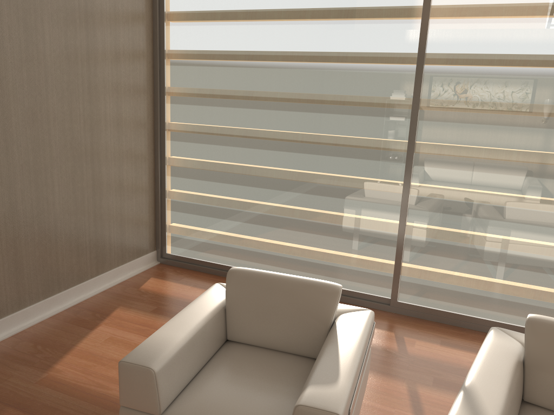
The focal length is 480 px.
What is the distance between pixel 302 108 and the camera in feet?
12.1

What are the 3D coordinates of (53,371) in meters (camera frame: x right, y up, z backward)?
(-1.28, -0.94, -2.75)

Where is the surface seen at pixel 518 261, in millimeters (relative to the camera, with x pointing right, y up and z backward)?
(1651, -372, -3280)

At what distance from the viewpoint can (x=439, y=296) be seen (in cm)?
354

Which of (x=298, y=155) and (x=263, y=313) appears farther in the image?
(x=298, y=155)

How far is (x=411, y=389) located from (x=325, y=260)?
4.41 ft

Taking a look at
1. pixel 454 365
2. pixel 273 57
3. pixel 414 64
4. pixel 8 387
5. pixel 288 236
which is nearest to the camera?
pixel 8 387

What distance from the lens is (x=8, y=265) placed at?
10.1ft

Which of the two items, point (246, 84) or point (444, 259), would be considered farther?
point (246, 84)

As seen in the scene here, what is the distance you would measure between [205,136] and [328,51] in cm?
125

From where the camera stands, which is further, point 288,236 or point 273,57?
point 288,236

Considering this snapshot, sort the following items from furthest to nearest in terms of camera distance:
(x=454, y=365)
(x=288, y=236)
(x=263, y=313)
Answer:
(x=288, y=236), (x=454, y=365), (x=263, y=313)

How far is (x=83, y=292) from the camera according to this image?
3.70 meters

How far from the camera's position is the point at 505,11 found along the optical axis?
302 cm

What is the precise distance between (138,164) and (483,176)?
108 inches

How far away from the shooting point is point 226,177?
4.08 meters

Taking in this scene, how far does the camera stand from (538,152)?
3.11 m

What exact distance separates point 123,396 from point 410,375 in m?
1.75

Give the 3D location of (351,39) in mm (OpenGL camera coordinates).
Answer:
(535, 1213, -3453)

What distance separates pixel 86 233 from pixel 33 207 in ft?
1.76

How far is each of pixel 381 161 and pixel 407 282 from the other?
3.07ft

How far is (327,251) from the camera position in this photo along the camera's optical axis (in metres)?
3.85

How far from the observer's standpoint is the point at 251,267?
416cm
